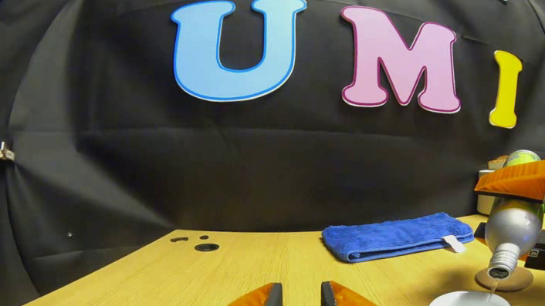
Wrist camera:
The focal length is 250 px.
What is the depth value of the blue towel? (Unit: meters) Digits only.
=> 0.468
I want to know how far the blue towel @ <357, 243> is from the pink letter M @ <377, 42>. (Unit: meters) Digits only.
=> 0.552
